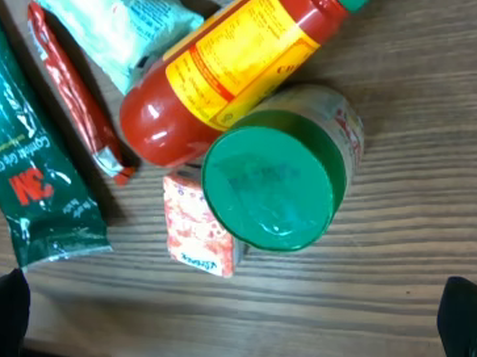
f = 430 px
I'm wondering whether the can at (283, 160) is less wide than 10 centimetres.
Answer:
yes
